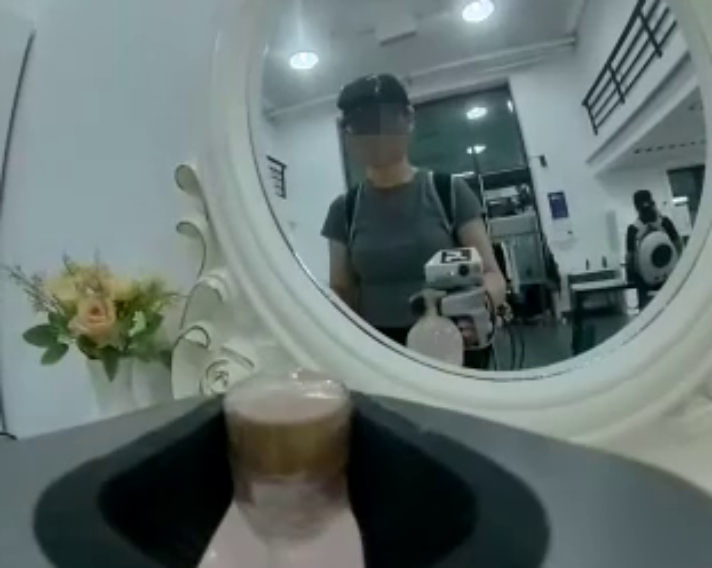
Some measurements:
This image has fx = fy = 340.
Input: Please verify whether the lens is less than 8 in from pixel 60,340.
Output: No.
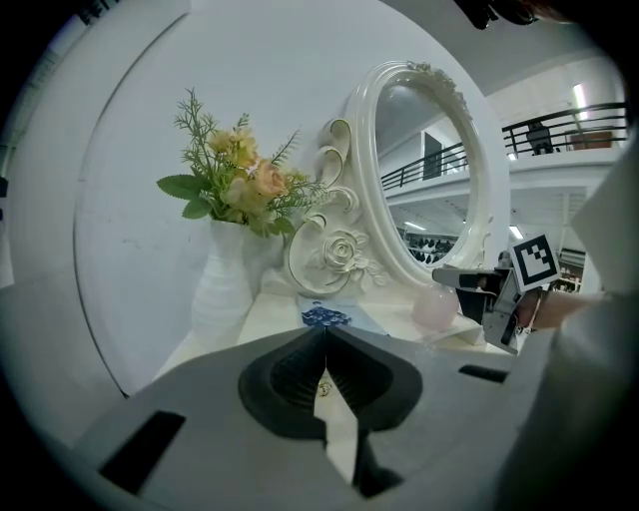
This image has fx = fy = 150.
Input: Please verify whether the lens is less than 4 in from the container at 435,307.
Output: No.
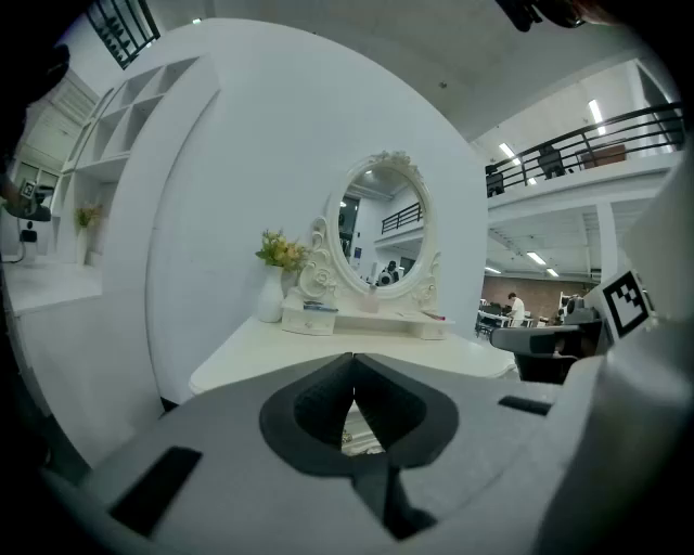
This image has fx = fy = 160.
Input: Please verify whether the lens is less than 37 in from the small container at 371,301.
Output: Yes.
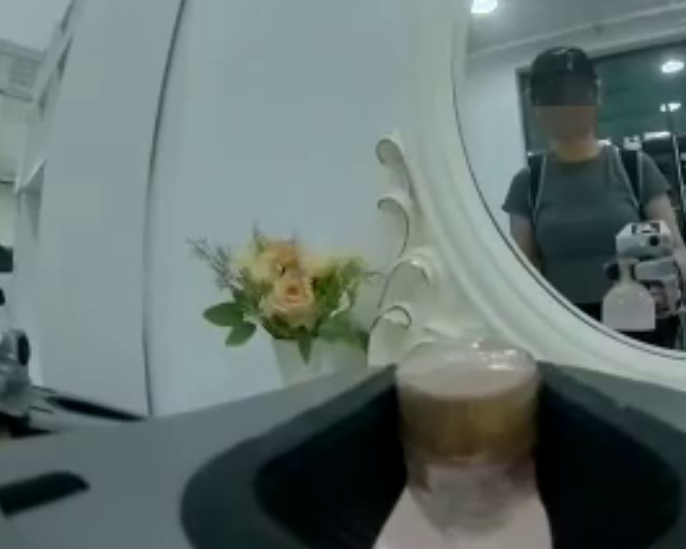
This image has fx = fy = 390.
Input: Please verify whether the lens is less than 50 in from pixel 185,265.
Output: Yes.
